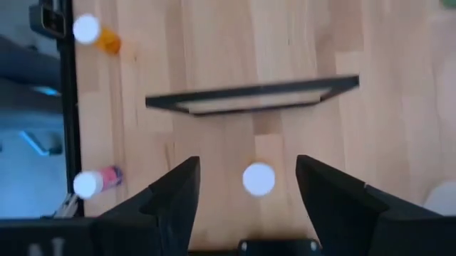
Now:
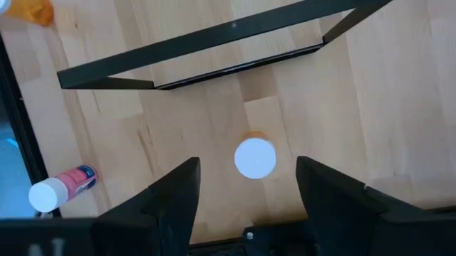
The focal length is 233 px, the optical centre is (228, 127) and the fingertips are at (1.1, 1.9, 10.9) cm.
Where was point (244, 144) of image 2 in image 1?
[250, 168]
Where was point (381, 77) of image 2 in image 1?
[363, 132]
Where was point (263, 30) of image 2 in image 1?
[280, 92]
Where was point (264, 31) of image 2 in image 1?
[280, 92]
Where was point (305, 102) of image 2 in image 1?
[302, 142]
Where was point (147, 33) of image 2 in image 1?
[191, 76]
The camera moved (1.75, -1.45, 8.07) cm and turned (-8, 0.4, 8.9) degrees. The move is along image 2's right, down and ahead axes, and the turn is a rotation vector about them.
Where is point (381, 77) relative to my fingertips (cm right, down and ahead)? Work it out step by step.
Same point in image 1: (363, 132)
Lens distortion: small
With the camera's turn undone = (363, 132) rotated by (8, -0.4, -8.9) degrees = (359, 78)
Parallax in x = 359 − 381 = -22 px
Pixels from centre = 359 − 228 = 131 px
Depth = (focal length × move right − pixels from centre × move ahead) ÷ parallax = (233 × 1.75 − 131 × 8.07) ÷ (-22) = (407.75 − 1057.17) ÷ (-22) = -649.42 ÷ (-22) = 29.5 cm
Right of the camera ≈ 19.6 cm
Down from the camera ≈ -6.5 cm
From the fingertips = (right, down, depth) − fingertips = (19.6, -6.5, 29.5) − (1.1, 1.9, 10.9) = (18.5, -8.4, 18.6) cm
Is that point where the fingertips would close? no
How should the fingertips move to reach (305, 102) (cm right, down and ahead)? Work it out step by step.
Same point in image 1: (302, 142)
Lens distortion: small
With the camera's turn undone = (302, 142) rotated by (8, -0.4, -8.9) degrees = (299, 98)
Parallax in x = 299 − 305 = -6 px, too small to triangulate
Estimated depth ≈ 30.4 cm
Right of the camera = (x − centre x) × depth ÷ focal length = (305 − 228) × 30.4 ÷ 233 = 10.0 cm
Down from the camera = (y − centre y) × depth ÷ focal length = (102 − 127) × 30.4 ÷ 233 = -3.3 cm
From the fingertips = (right, down, depth) − fingertips = (10.0, -3.3, 30.4) − (1.1, 1.9, 10.9) = (8.9, -5.2, 19.5) cm
Is that point where the fingertips would close? no
